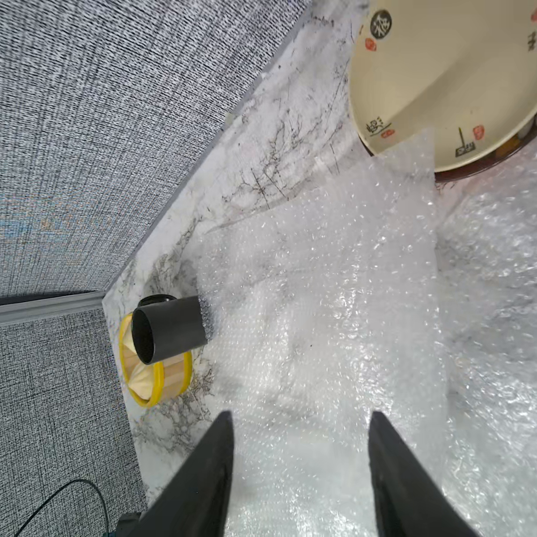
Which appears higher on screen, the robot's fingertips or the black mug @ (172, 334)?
The black mug @ (172, 334).
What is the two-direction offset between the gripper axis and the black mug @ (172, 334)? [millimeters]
Left: 192 millimeters, down: 198 millimeters.
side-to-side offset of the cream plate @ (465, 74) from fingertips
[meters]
Right: 0.120 meters.
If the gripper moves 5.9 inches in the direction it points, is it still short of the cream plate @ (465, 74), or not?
Yes.
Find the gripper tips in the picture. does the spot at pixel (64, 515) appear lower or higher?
Lower.
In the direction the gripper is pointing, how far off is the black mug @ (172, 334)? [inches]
11.2 inches.
